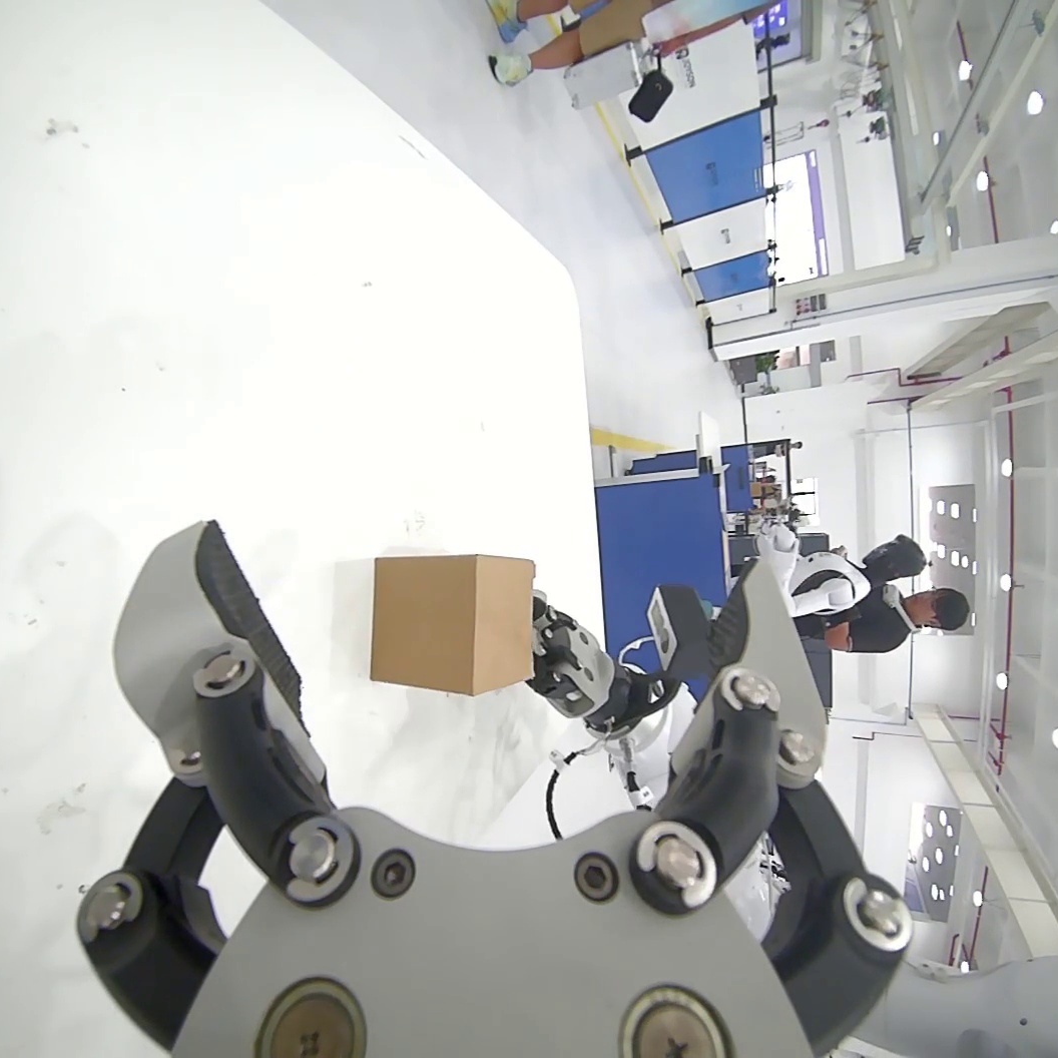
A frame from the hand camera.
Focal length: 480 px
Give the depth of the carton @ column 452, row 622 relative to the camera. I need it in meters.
around 0.284 m
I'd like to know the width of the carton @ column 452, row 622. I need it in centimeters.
around 10.4 cm
